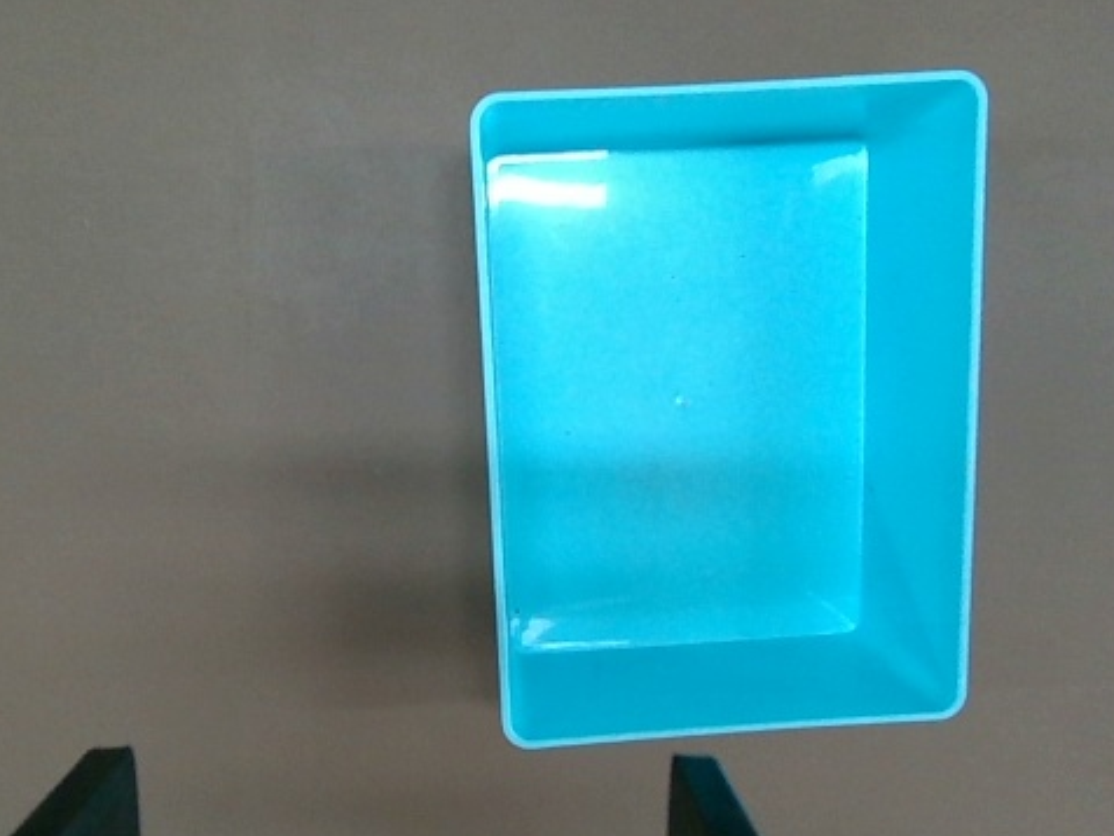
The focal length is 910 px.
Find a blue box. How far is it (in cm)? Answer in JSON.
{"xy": [911, 399], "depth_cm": 49.3}
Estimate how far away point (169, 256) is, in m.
0.517
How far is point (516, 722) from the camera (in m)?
0.466
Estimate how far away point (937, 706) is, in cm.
46.9
